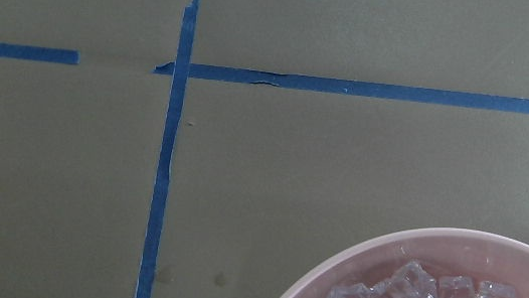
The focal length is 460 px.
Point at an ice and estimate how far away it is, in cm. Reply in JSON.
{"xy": [455, 289], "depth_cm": 26.6}
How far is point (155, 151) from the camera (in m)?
0.315
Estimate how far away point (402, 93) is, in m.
0.322
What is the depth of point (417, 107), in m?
0.321
